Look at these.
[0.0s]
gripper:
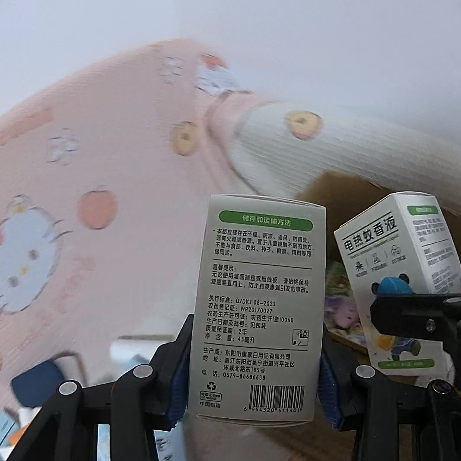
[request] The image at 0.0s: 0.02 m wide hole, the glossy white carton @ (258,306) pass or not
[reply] no
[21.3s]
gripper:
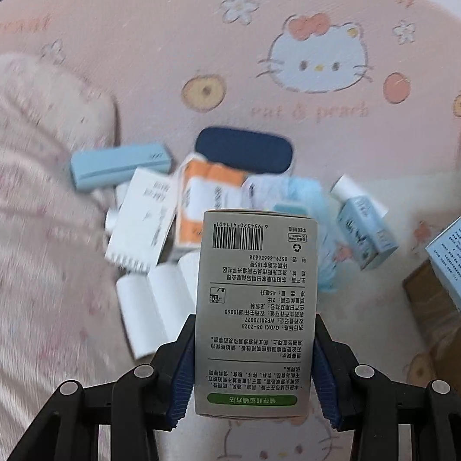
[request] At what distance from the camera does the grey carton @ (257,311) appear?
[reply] 0.104 m
